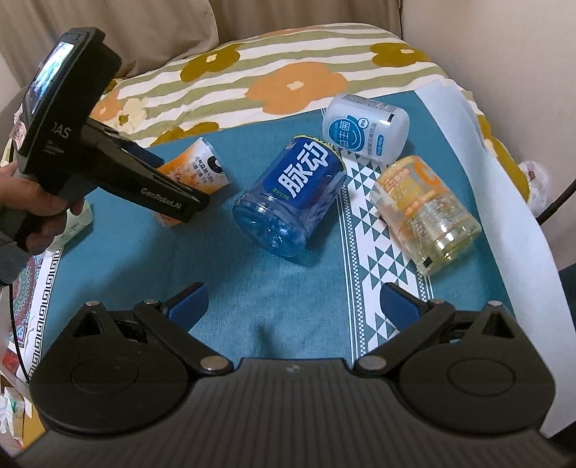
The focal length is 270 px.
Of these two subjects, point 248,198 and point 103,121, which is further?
point 103,121

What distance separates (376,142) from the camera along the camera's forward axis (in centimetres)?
23.3

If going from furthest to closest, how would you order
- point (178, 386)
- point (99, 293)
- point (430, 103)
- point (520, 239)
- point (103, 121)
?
point (103, 121) > point (430, 103) > point (99, 293) > point (520, 239) > point (178, 386)

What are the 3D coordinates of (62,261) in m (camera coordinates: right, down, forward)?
(-0.335, 0.055, 0.282)

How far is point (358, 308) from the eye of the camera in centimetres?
19.7

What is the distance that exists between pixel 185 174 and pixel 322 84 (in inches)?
23.53

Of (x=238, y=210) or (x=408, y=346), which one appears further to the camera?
(x=238, y=210)

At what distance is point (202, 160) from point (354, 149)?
0.488ft

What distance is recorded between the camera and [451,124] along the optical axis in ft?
0.86

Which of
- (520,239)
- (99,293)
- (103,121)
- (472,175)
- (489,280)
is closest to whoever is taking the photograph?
(520,239)

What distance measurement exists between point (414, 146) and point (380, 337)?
209 millimetres

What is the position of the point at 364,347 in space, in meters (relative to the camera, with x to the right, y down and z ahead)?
(0.054, 0.093, 0.180)

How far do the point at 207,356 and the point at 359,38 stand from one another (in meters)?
1.13

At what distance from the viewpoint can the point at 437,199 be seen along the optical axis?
0.555ft

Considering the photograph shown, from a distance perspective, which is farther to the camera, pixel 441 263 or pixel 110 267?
pixel 110 267

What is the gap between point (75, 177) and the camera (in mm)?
134

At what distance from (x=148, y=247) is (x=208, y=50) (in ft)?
3.63

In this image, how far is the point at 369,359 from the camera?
5.8 cm

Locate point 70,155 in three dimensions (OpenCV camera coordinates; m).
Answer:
(-0.135, -0.041, 0.118)

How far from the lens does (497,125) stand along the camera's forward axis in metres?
0.62

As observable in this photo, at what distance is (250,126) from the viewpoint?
1.127ft

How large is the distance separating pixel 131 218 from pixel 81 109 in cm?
20.8

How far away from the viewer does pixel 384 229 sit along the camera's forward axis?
229mm
